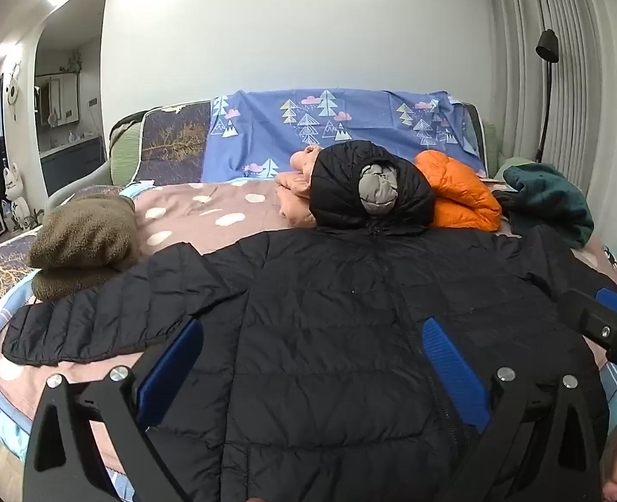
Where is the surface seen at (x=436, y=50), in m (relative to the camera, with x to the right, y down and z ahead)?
(0.776, -1.206, 1.141)

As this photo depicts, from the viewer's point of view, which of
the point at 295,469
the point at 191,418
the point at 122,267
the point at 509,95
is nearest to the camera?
the point at 295,469

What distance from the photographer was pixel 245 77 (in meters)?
1.240

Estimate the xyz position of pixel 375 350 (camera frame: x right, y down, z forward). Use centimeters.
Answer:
(6.2, 9.3, 23.2)

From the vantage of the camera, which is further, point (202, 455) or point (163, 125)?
point (163, 125)

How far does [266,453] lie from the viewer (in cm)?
15.0

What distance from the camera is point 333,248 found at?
408mm

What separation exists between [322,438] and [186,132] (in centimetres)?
145.7

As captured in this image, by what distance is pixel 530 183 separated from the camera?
409mm

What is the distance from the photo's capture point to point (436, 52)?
1.144 metres

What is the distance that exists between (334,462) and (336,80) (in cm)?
154.9

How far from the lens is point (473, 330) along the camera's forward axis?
0.792ft

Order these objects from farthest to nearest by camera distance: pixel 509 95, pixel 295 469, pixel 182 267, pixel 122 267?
pixel 509 95, pixel 122 267, pixel 182 267, pixel 295 469

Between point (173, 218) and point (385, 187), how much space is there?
0.578m

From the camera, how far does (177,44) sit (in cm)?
112.4

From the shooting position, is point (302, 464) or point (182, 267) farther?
point (182, 267)

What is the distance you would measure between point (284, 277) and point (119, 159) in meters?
1.546

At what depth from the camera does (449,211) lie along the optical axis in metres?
0.466

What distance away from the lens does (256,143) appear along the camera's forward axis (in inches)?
47.36

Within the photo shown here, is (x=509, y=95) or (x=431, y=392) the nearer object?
(x=431, y=392)

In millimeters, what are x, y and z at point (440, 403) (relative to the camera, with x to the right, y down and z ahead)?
(107, 124, 172)

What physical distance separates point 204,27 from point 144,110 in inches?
25.54

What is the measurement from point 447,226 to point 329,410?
41.0 cm
